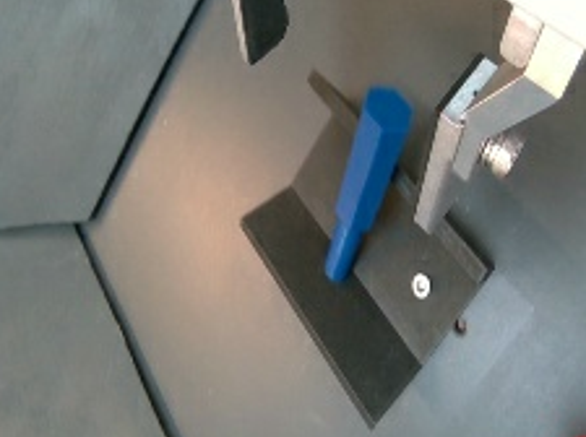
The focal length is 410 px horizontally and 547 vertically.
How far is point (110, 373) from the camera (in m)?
0.325
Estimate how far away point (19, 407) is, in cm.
30.3
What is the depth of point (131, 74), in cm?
33.9
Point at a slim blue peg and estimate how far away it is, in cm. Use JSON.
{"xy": [384, 123], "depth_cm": 16.7}
